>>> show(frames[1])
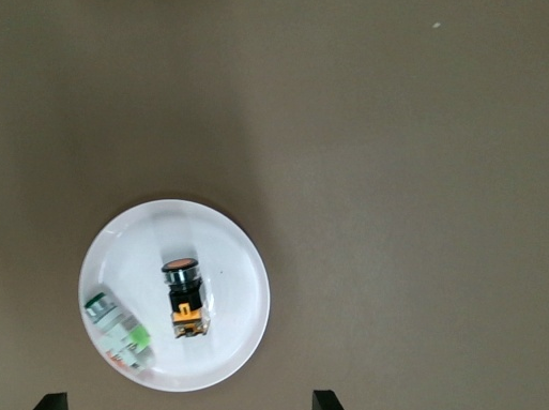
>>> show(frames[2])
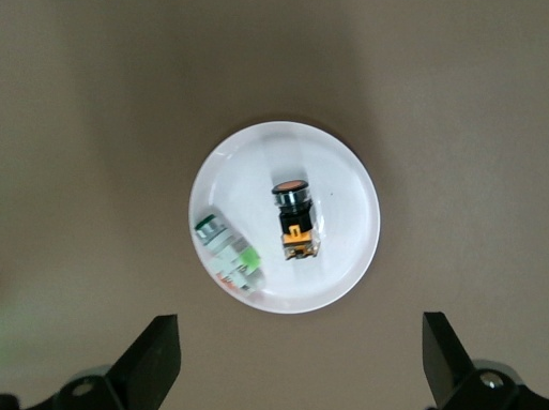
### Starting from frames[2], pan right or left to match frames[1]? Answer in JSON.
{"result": "right"}

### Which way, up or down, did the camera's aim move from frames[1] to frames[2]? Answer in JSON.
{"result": "down"}

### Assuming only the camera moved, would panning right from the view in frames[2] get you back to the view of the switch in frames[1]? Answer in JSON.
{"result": "yes"}

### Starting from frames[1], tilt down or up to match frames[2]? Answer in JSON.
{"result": "down"}

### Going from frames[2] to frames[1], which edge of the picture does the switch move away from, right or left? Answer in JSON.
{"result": "right"}

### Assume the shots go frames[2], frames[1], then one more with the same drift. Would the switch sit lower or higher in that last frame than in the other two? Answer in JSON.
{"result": "lower"}

